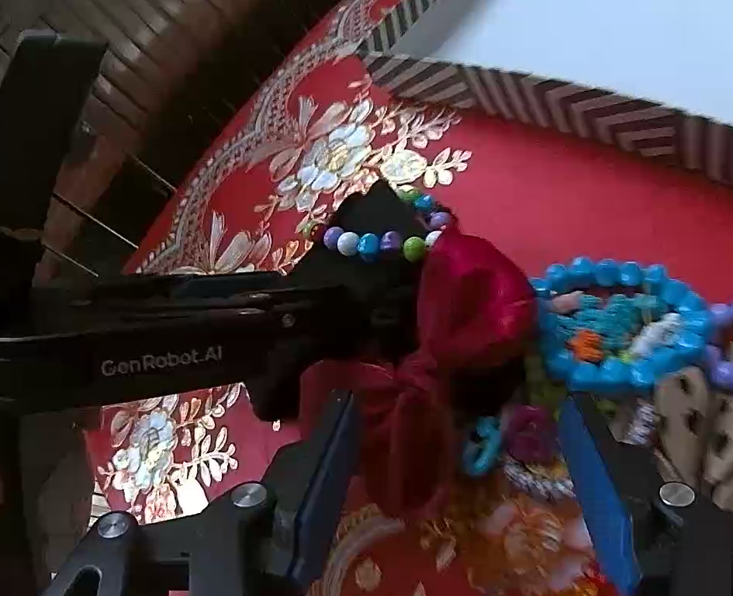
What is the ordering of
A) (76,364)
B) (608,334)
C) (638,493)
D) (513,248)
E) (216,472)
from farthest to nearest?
(216,472) > (513,248) > (608,334) > (76,364) > (638,493)

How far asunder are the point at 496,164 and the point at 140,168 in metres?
0.401

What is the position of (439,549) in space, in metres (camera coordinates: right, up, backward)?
(0.023, -0.090, -0.153)

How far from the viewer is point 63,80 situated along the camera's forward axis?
0.100 meters

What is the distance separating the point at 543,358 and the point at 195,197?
294mm

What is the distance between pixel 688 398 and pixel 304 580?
0.106 meters

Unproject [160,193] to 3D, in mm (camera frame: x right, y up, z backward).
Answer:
(-228, 110, -482)

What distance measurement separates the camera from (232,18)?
0.446m

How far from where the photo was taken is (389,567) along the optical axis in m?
0.160

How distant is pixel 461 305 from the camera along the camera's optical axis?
15.5cm

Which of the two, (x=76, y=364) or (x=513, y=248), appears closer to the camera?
(x=76, y=364)

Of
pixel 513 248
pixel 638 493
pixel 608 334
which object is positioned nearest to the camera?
pixel 638 493

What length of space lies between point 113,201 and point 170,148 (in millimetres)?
83

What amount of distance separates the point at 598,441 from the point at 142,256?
36.5 cm

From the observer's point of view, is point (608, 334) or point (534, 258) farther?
point (534, 258)

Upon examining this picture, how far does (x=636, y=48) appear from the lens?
19.1 cm

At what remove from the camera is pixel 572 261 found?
0.164 metres

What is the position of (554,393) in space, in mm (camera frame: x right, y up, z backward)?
(58, -30, -139)

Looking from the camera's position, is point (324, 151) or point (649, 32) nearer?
point (649, 32)

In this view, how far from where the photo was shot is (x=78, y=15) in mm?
335

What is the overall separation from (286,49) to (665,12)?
0.426m

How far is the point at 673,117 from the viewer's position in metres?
0.133

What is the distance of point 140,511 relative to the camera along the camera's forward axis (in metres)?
0.246
